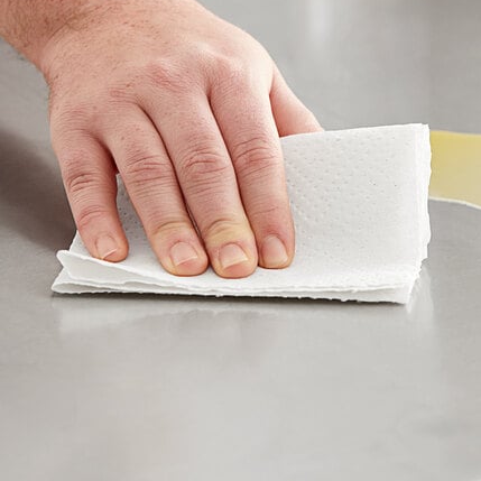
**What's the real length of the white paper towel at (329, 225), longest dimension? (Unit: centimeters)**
14.3

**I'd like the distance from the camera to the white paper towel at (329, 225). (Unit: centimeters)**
72.9

